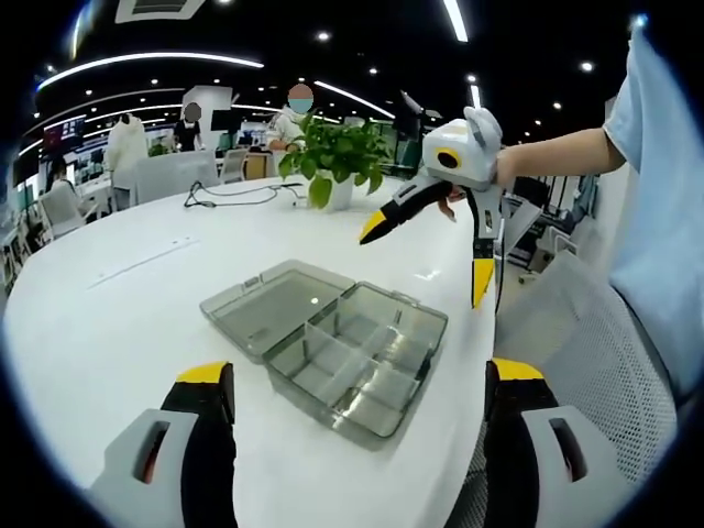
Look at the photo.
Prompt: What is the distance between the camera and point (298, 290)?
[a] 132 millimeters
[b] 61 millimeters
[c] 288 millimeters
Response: c

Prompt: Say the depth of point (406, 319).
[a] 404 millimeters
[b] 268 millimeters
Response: b

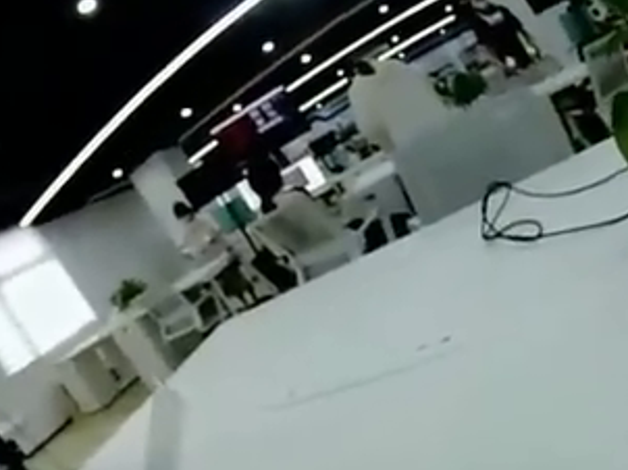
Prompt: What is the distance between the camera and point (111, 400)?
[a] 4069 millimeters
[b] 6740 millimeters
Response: a

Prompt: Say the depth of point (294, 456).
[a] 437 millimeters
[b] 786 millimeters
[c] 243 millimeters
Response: a

